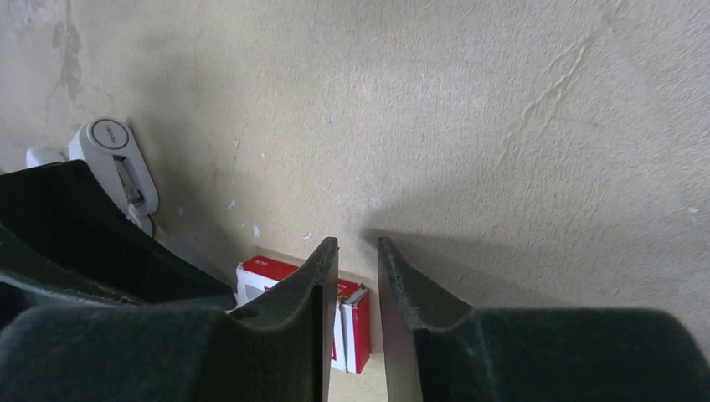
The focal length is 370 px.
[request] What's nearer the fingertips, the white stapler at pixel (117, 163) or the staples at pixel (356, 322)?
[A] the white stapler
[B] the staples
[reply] [B] the staples
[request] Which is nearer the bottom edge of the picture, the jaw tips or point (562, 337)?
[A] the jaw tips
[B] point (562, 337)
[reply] [B] point (562, 337)
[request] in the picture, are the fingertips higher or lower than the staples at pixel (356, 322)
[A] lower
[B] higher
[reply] [B] higher
